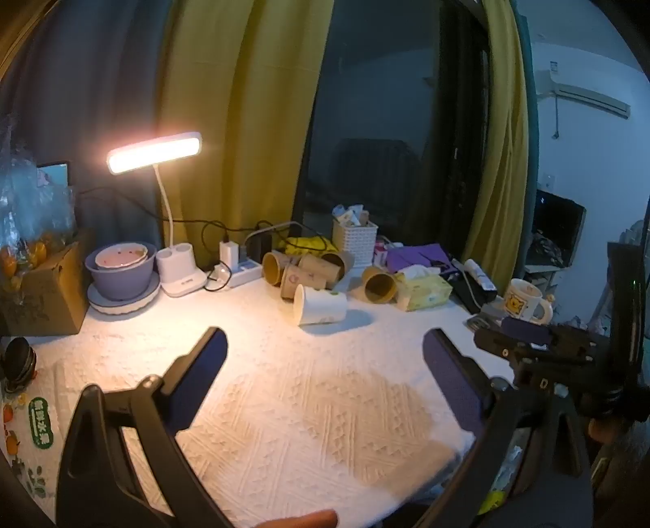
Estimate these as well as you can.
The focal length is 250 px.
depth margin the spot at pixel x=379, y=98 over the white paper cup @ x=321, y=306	0.441 metres
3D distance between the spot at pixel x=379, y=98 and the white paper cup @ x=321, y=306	0.903 metres
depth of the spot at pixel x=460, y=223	1.089 metres
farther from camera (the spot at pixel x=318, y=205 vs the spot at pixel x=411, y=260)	the spot at pixel x=318, y=205
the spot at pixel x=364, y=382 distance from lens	0.321 metres
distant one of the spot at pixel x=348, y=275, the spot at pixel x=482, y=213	the spot at pixel x=482, y=213
